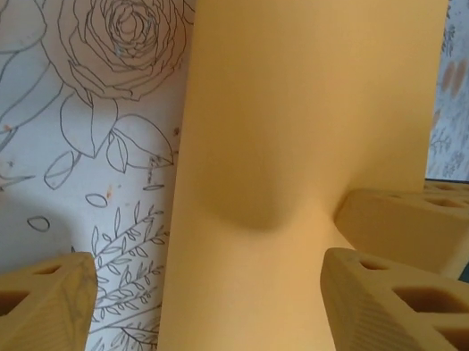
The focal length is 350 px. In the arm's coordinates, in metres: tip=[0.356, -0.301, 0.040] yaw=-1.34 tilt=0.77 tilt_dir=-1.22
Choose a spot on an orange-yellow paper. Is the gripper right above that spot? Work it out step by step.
Orange-yellow paper: pixel (319, 29)
Where the gripper would land: (148, 224)
Error right in the picture ≈ 0.051 m
Error up in the picture ≈ 0.058 m
Picture right, in the arm's axes = (cos(yaw), sin(yaw)) = (cos(-1.34), sin(-1.34)) = (0.229, -0.973)
Picture up, in the arm's axes = (-sin(yaw), cos(yaw)) = (0.973, 0.229)
Move = error right × picture right + error up × picture up = 0.051 × (0.229, -0.973) + 0.058 × (0.973, 0.229) = (0.068, -0.036) m
New position = tip + move = (0.356, -0.301) + (0.068, -0.036) = (0.424, -0.337) m
Distance to move = √(0.068² + (-0.036)²) = 0.077 m
Lined up (within 0.02 m)? 0.077 ≥ 0.02, so no
